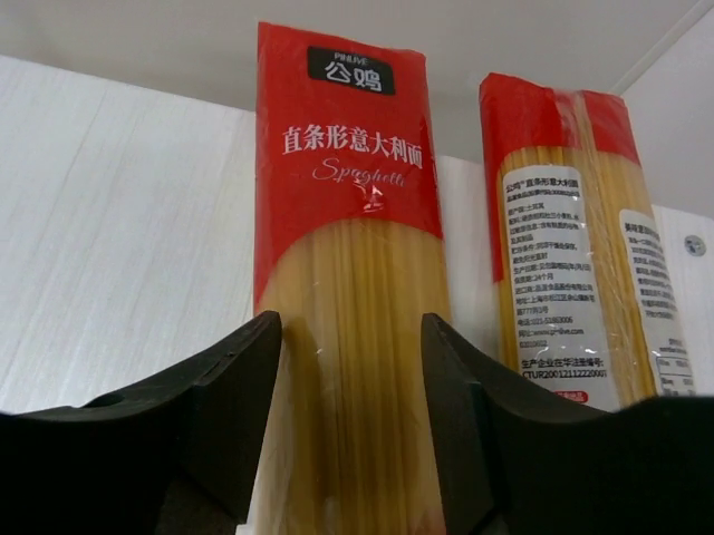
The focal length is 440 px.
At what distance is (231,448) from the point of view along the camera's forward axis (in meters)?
0.10

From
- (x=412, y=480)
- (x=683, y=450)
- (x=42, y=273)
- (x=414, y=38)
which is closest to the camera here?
(x=683, y=450)

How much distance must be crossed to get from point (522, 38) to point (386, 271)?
279mm

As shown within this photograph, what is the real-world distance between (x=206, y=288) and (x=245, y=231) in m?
0.03

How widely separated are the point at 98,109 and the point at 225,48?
7.16 inches

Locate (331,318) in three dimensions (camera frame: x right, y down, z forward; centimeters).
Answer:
(-1.2, 1.9, 15.3)

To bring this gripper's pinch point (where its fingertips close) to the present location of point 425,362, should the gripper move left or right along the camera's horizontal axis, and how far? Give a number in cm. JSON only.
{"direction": "right", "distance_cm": 2.4}

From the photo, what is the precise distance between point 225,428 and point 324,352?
0.06m

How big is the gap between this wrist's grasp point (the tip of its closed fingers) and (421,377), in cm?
3.3

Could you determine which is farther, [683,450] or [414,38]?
[414,38]

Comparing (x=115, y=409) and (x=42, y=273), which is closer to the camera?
(x=115, y=409)

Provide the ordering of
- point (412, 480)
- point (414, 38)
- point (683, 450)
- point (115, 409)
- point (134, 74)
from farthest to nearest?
point (134, 74)
point (414, 38)
point (412, 480)
point (115, 409)
point (683, 450)

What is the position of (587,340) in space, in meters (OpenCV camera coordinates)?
(0.086, 0.030, 0.169)

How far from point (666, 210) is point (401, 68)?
6.51 inches

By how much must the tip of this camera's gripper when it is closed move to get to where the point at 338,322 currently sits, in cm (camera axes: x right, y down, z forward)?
(-0.4, 0.1, 0.4)

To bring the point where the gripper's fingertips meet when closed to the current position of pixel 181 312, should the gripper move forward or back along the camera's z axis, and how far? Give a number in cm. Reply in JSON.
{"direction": "forward", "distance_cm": 2.7}

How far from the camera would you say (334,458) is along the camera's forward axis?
0.14 m

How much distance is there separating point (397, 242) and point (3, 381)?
15.3 centimetres

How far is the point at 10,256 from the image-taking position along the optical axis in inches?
6.78

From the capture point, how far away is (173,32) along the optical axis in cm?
33.7

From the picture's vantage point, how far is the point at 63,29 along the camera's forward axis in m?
0.33

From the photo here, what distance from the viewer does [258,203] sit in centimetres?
17.4

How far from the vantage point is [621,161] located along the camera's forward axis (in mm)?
205

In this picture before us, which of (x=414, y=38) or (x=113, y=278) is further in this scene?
(x=414, y=38)

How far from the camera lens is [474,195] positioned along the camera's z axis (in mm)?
219

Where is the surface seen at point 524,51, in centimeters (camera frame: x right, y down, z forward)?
(12.9, -17.4, 35.5)

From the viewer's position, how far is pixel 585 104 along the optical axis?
0.21m
